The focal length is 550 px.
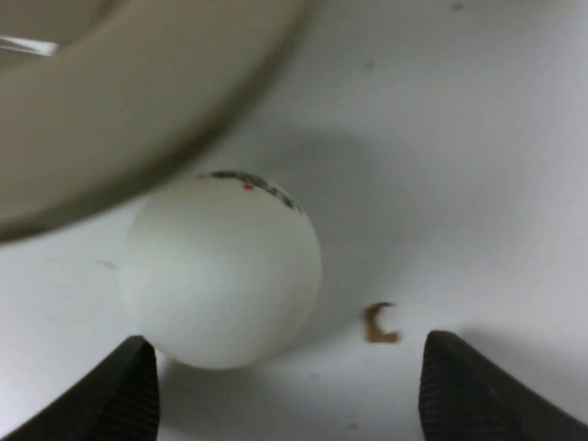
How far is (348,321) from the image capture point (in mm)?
132

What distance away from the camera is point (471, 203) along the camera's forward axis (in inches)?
5.57

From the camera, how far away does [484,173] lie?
0.472 feet

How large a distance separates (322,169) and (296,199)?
0.011 metres

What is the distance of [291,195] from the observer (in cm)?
14.2

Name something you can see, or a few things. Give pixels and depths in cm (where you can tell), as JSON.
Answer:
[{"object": "ball", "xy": [220, 272]}, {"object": "small brown scrap", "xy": [372, 328], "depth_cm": 13.1}]

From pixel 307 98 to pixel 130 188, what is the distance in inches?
2.06

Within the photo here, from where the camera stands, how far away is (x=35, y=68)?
14.7 cm

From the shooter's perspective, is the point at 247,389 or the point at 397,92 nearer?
the point at 247,389

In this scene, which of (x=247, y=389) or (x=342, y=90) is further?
(x=342, y=90)

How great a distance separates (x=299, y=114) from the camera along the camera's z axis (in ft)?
0.487

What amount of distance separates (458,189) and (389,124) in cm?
2.5

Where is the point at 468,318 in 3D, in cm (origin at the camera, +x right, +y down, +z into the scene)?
(4.1, 2.3, 13.3)

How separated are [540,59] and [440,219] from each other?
0.055 meters

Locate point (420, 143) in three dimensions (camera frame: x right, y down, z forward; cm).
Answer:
(3.3, -2.0, 14.6)

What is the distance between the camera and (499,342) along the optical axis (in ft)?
0.431

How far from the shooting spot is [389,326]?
0.432 feet

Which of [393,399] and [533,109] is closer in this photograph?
[393,399]
